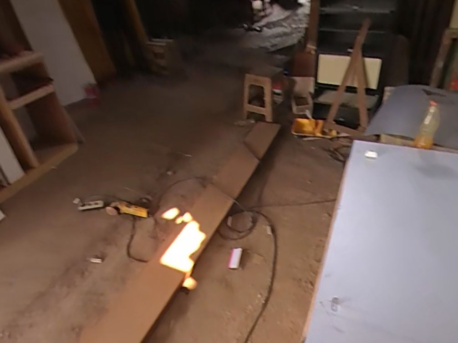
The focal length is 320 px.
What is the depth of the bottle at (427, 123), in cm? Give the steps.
Edge pixels: (437, 103), (419, 148)
Physical size ≈ 18.0 cm
Size in pixels = √((437 − 419)² + (148 − 103)²) = 48 px
Depth = focal length × physical size ÷ size in pixels = 320 × 18.0 ÷ 48 = 120.0 cm
